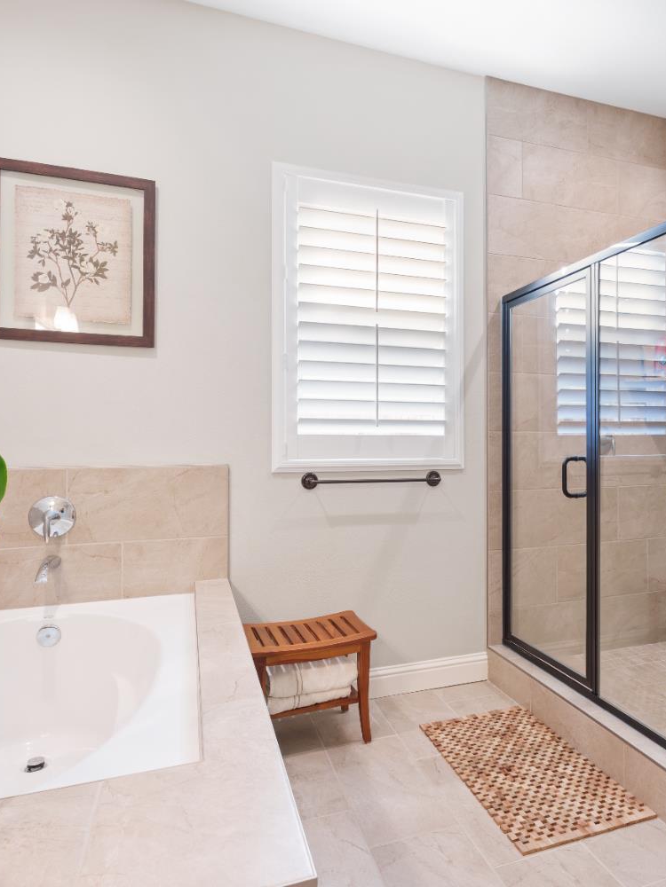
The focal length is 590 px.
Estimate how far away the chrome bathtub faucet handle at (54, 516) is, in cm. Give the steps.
Edge pixels: (28, 519), (75, 519)
Real size ~ 18.4 cm
Size in pixels = 75 - 28 = 47 px
Distance from the camera = focal length * real size / size in pixels = 590 * 18.4 / 47 = 231.0 cm
